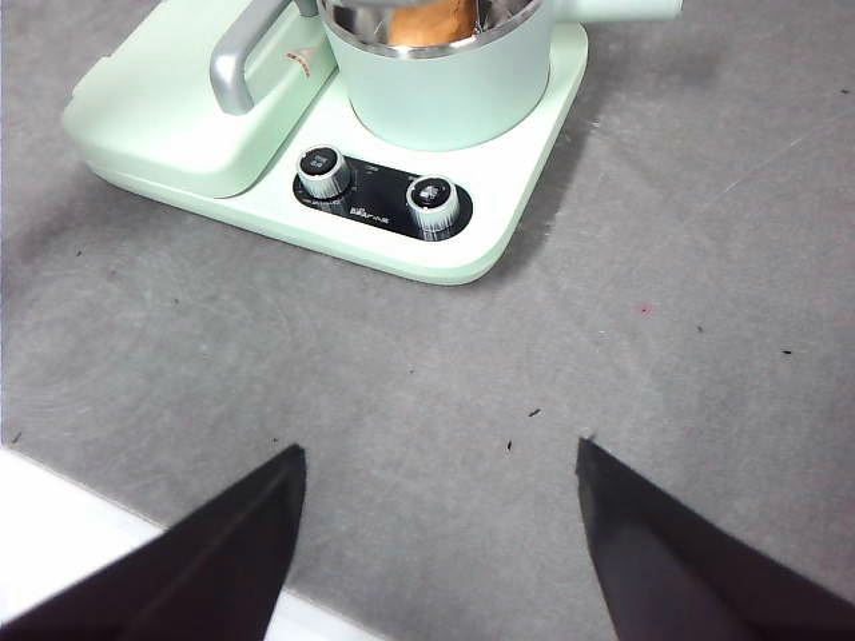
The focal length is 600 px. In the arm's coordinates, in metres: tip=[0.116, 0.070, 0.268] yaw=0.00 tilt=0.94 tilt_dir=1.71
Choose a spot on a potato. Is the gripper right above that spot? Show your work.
Potato: pixel (430, 23)
Where the gripper would land: (522, 612)
Gap right in the picture ≈ -0.026 m
Gap up in the picture ≈ 0.320 m
Picture right, in the arm's axes = (cos(yaw), sin(yaw)) = (cos(0.00), sin(0.00)) = (1.000, 0.000)
Picture up, in the arm's axes = (-sin(yaw), cos(yaw)) = (0.000, 1.000)
Move = gap right × picture right + gap up × picture up = -0.026 × (1.000, 0.000) + 0.320 × (0.000, 1.000) = (-0.026, 0.320) m
Target = tip + move = (0.116, 0.070) + (-0.026, 0.320) = (0.090, 0.390) m
Distance to move = √((-0.026)² + 0.320²) = 0.321 m
Lined up (within 0.02 m)? 0.321 ≥ 0.02, so no
